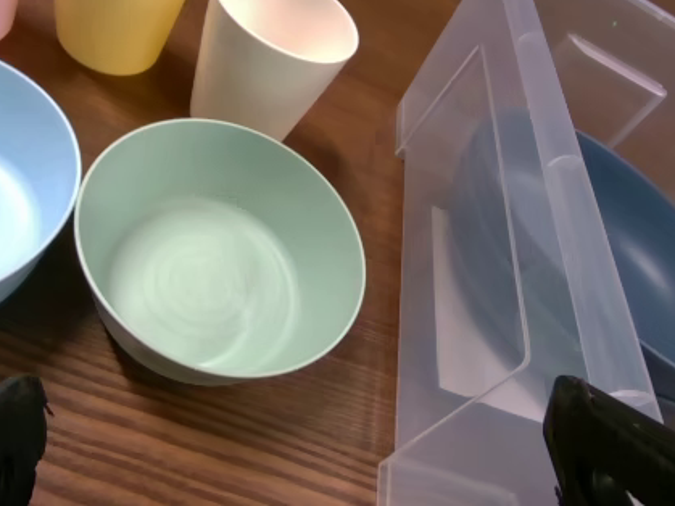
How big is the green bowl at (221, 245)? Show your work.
True size ~ 11.6 cm
Opposite edges: (177, 119), (262, 376)
Size in pixels = sqrt((262 - 177)**2 + (376 - 119)**2) = 271 px
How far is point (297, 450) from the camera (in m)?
0.21
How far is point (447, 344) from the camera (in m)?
0.23
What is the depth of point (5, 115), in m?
0.22
